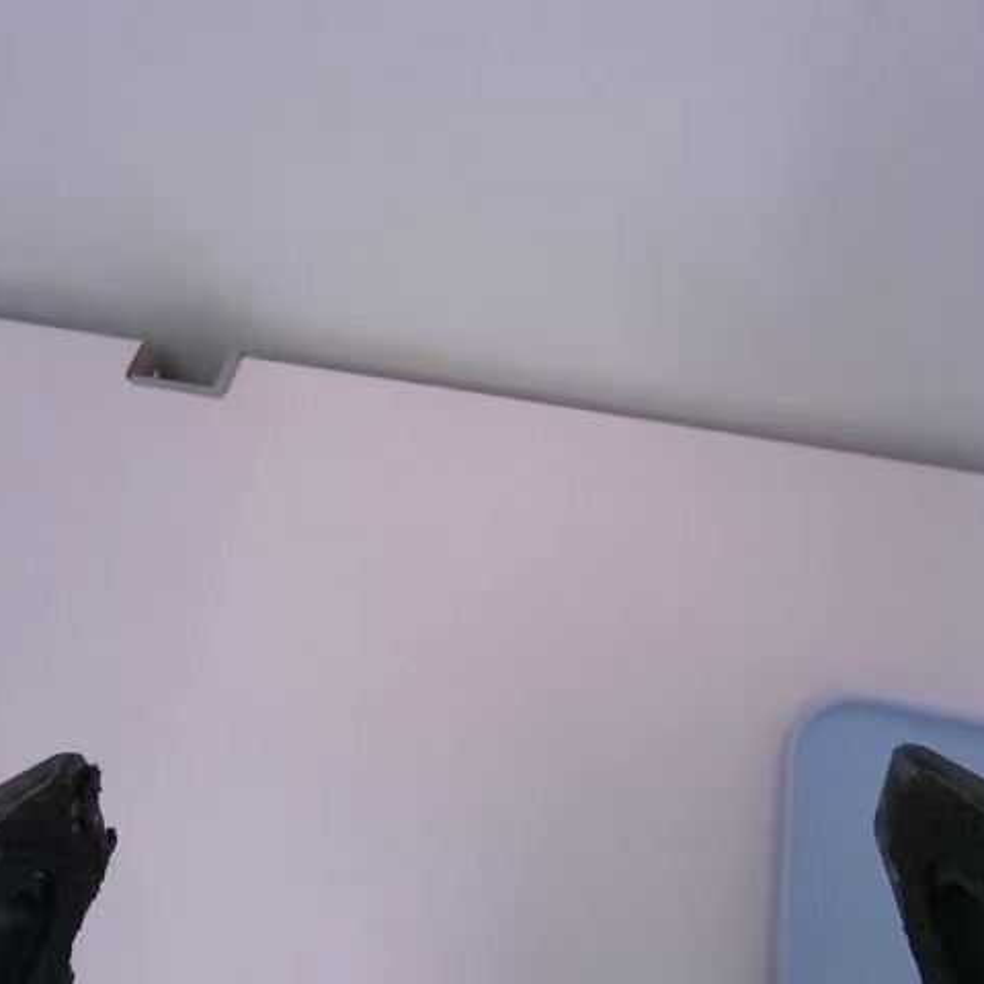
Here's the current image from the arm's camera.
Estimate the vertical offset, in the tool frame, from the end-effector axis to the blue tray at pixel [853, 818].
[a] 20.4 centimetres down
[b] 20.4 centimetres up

[a]

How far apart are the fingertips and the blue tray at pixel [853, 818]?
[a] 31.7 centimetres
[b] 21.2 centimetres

[a]

